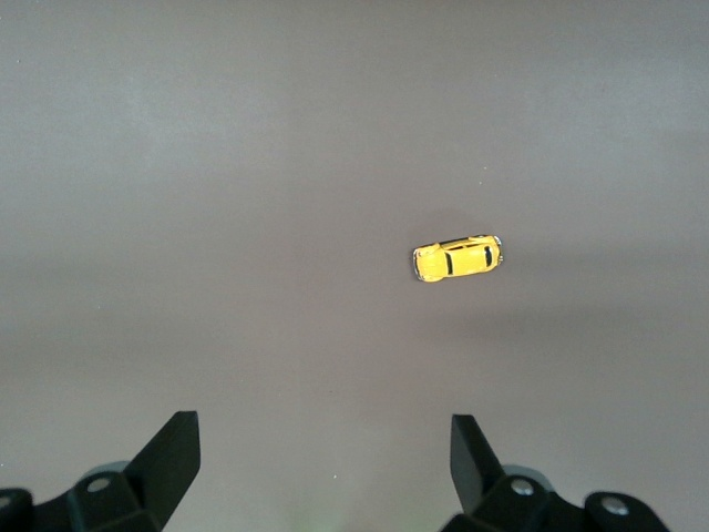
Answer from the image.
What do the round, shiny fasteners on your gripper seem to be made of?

Silvery metal

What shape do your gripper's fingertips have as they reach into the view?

They are angular and wedge-like, with straight edges and flat faces.

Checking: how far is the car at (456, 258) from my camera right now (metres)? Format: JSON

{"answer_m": 0.532}

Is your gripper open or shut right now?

Open

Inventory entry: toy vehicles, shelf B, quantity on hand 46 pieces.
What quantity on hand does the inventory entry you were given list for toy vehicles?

The entry lists 46 pieces on hand.

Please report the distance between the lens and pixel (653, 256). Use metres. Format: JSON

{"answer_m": 0.563}

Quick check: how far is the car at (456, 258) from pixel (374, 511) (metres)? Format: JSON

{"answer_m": 0.418}

